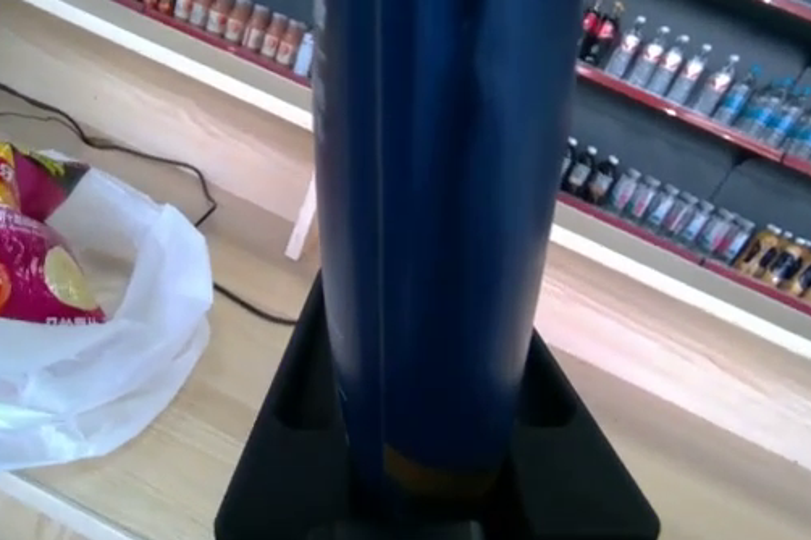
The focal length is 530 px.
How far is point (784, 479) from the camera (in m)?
0.630
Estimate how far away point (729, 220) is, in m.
1.874
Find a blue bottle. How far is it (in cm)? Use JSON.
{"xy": [737, 94], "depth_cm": 178.5}
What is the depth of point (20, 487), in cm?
30.8
